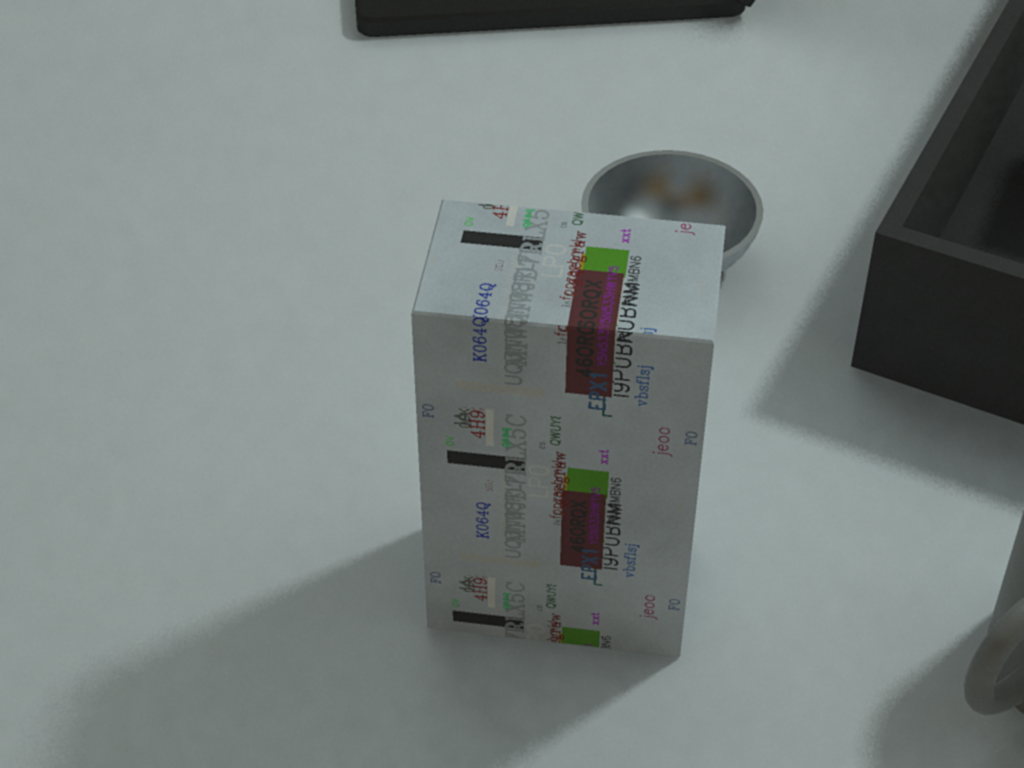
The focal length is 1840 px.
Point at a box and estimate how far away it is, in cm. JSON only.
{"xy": [562, 421], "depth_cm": 60.0}
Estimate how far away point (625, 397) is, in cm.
58.8
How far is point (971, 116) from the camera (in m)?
0.810
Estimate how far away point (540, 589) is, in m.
0.663
